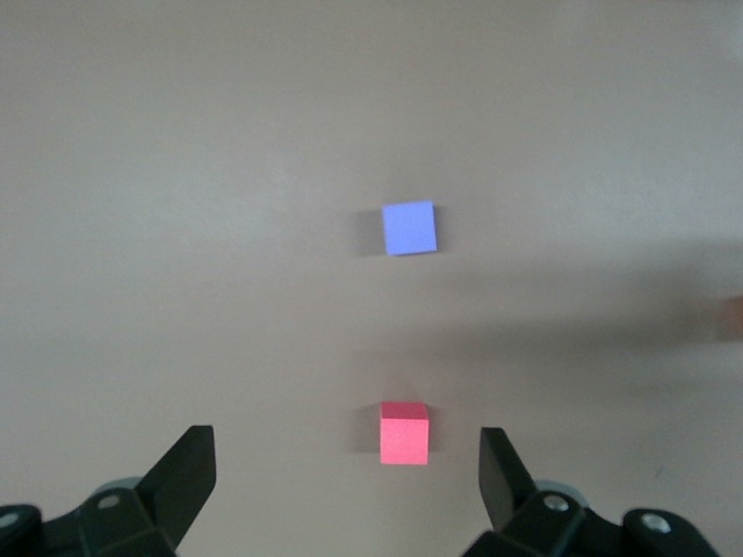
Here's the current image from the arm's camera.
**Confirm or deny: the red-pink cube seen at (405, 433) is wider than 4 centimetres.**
yes

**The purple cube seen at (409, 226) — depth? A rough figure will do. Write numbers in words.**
fifty-five centimetres

